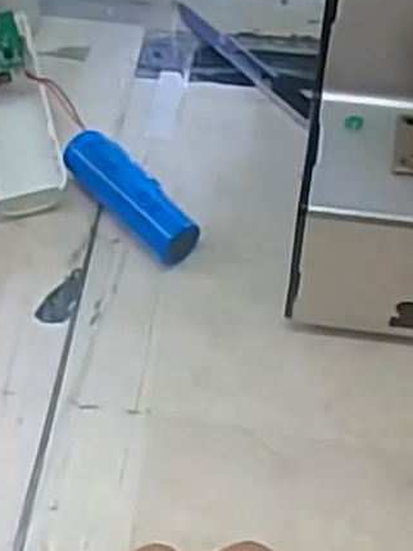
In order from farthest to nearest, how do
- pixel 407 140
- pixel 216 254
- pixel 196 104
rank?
pixel 196 104, pixel 216 254, pixel 407 140

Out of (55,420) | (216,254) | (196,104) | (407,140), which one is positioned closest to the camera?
(407,140)

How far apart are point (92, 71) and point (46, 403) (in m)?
0.184

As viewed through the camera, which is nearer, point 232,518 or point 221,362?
point 232,518

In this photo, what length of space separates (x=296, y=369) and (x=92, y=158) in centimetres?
12.9

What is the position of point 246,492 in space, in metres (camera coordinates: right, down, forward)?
(0.015, 0.081, 0.335)

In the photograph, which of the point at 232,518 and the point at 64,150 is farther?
the point at 64,150

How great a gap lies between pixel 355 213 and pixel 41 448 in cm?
14.9

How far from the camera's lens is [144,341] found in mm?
375

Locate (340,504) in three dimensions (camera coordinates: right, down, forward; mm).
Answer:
(50, 85, 333)

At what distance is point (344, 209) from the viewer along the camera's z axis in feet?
1.022

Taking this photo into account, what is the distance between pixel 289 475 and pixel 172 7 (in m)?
0.263

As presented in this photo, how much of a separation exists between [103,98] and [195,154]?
57 millimetres

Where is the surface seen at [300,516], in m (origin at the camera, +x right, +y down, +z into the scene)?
(0.035, 0.089, 0.329)

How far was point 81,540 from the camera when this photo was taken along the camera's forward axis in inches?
12.87

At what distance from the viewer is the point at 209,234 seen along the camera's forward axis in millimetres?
403

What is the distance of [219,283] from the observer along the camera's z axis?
1.277 ft

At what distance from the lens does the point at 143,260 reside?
39.5 centimetres

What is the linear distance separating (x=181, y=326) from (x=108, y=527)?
90mm

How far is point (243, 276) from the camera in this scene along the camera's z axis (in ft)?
1.281

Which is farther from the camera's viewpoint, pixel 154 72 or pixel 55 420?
pixel 154 72

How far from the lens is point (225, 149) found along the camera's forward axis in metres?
0.432

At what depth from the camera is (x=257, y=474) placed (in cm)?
33.9
